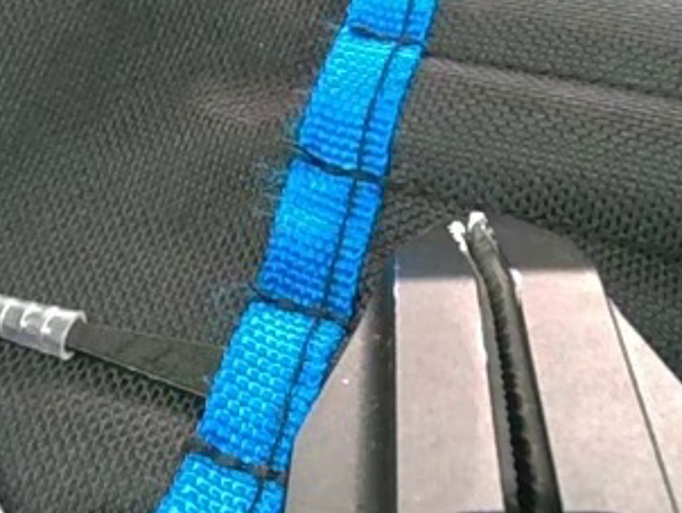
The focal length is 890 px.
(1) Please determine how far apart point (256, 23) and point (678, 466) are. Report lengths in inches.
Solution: 4
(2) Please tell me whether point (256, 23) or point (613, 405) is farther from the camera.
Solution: point (256, 23)
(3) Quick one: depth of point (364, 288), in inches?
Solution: 4
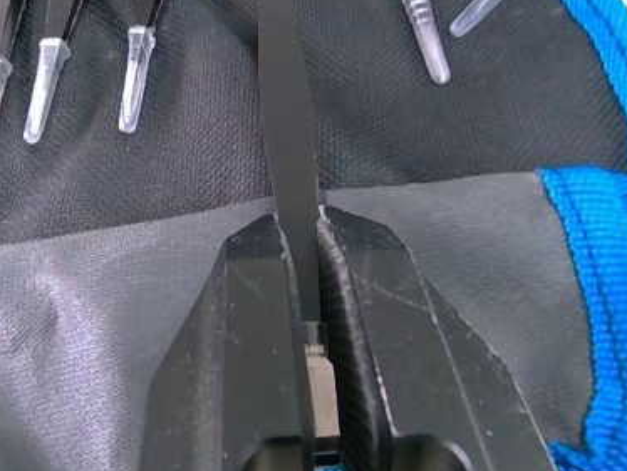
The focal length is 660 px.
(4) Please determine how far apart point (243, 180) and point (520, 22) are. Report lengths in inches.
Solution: 3
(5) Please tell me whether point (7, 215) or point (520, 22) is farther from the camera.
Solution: point (520, 22)
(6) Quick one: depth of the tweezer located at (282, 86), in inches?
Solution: 5
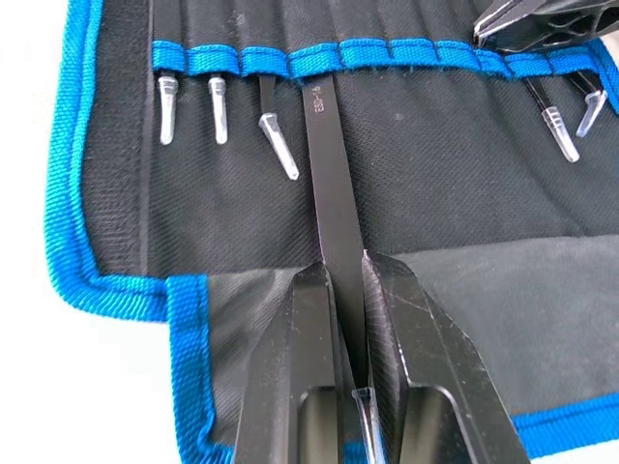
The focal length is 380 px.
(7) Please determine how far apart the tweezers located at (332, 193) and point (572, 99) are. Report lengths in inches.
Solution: 5
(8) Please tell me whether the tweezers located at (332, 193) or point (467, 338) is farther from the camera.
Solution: tweezers located at (332, 193)
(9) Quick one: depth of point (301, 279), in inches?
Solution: 3
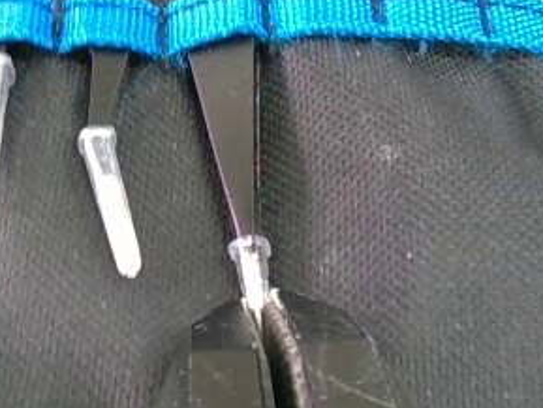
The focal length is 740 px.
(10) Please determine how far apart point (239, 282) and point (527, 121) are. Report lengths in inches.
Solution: 2
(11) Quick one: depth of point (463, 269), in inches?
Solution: 4
